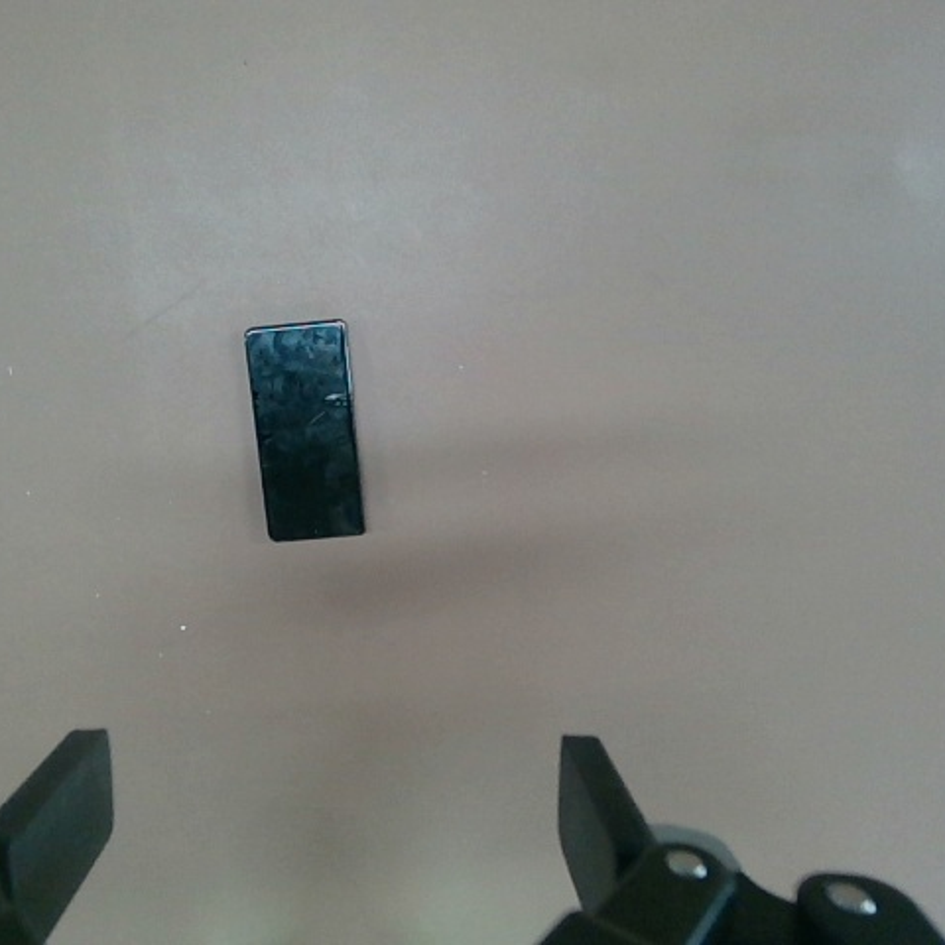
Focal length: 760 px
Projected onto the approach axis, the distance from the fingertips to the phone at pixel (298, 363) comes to 39.4 cm.
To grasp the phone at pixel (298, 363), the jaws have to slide left.
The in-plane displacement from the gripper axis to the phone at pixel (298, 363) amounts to 5.3 cm to the left and 9.5 cm up.
